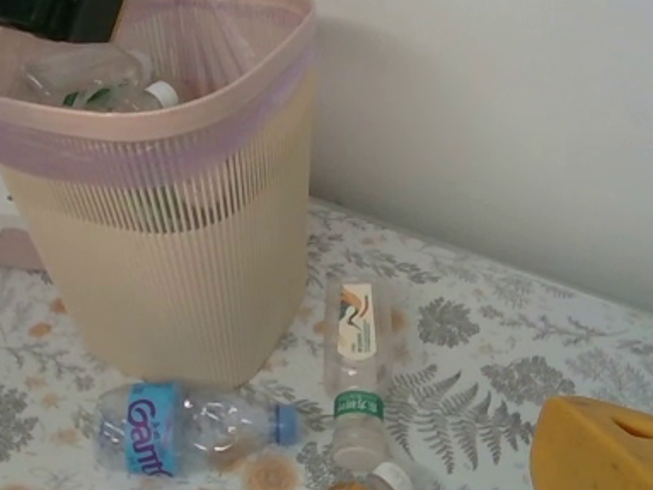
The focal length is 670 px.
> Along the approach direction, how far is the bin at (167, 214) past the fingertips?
0.334 m
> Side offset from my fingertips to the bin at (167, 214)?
left: 0.057 m
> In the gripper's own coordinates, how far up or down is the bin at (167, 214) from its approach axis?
down: 0.146 m
